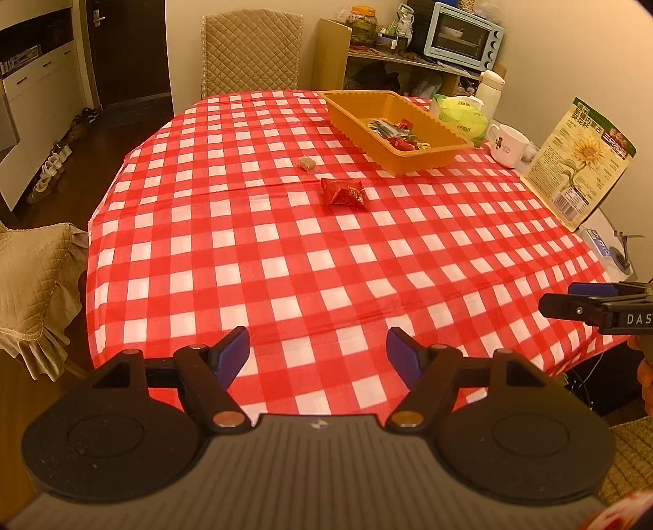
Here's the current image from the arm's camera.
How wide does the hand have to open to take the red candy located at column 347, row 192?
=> 3.6 cm
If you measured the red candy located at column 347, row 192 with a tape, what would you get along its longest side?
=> 6.1 cm
